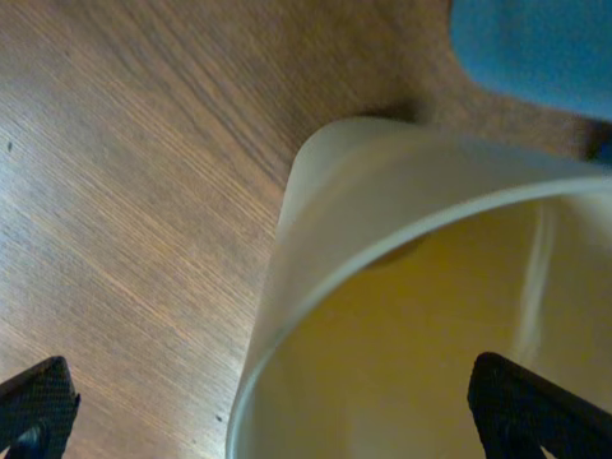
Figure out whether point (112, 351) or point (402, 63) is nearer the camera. Point (402, 63).
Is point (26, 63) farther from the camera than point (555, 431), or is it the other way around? Point (26, 63).
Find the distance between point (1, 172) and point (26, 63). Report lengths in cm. Approx. 6.0 centimeters.
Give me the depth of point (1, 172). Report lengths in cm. Approx. 21.0 centimeters.
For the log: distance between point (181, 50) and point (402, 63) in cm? Approx. 10.5 centimeters.
